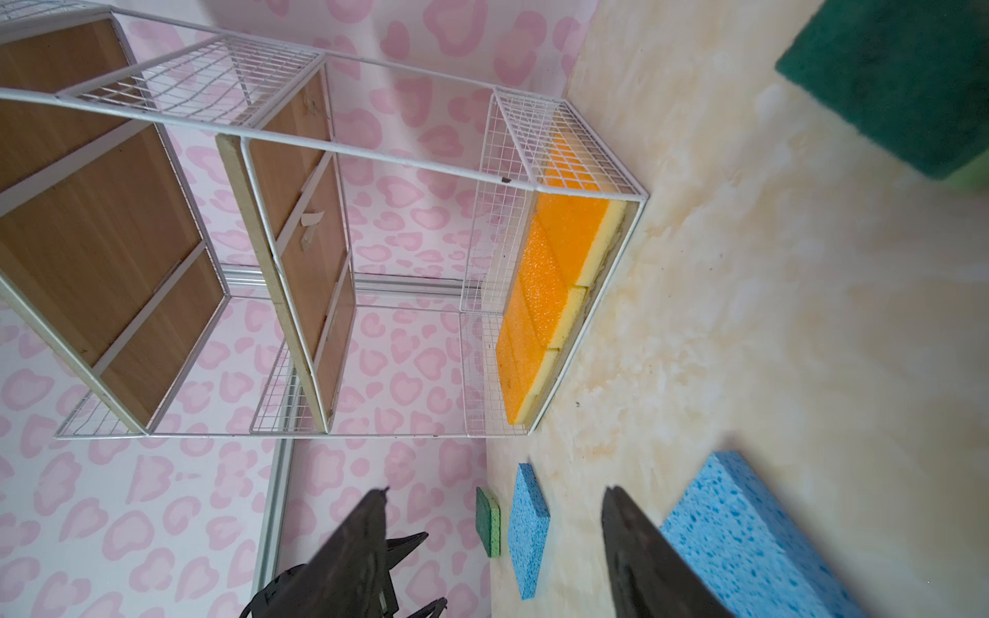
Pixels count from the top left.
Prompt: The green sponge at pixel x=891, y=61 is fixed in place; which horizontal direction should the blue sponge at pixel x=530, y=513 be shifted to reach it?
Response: right

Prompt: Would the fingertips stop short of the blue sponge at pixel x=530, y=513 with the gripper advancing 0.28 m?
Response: no

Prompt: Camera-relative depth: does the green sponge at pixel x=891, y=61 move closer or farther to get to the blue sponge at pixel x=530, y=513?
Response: farther

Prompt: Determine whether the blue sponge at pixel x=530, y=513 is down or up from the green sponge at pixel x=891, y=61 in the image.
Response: down

